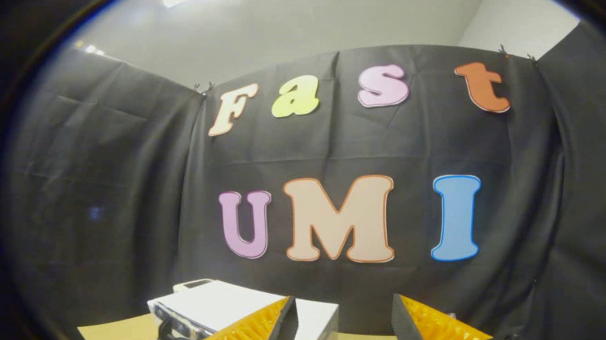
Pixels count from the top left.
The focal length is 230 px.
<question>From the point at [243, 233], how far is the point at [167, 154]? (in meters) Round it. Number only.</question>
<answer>0.66</answer>
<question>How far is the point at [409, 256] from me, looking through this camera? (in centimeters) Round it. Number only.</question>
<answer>55</answer>
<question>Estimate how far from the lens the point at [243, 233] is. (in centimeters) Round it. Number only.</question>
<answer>82</answer>
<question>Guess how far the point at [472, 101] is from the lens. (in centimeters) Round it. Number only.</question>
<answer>56</answer>
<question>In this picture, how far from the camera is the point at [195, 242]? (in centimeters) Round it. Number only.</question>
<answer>93</answer>
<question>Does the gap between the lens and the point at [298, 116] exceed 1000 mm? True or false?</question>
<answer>false</answer>
